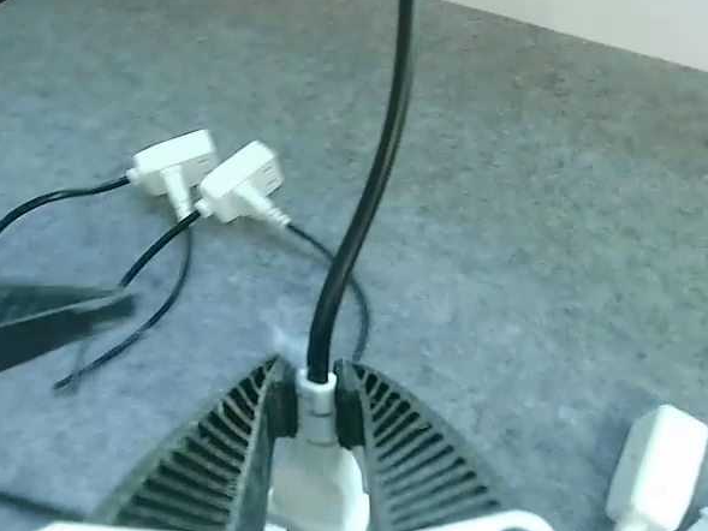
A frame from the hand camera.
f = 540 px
[request] depth of the white two-prong plug at pixel x=314, y=455
Report lengths in m.
[reply] It's 0.125 m away.
[request] Estimate the distance from the camera to the surface at x=686, y=346. Report lengths in m.
[reply] Roughly 0.267 m from the viewpoint.
[request] Find which of the surface at x=196, y=15 and the surface at x=308, y=79 lies farther from the camera.
[reply] The surface at x=196, y=15 is further.
[request] I want the one farther from the camera, the surface at x=220, y=412 or the surface at x=295, y=311.
[reply] The surface at x=295, y=311 is deeper.
[request] distance between the surface at x=28, y=135 and the white two-prong plug at pixel x=314, y=455? Report lengths in m.
[reply] roughly 0.405 m
[request] Could you estimate how far the surface at x=372, y=78 is from the camera? Report lengths in m.
[reply] Maybe 0.407 m.
[request] Find the depth of the surface at x=28, y=135. Report lengths in m.
[reply] 0.418 m or so.
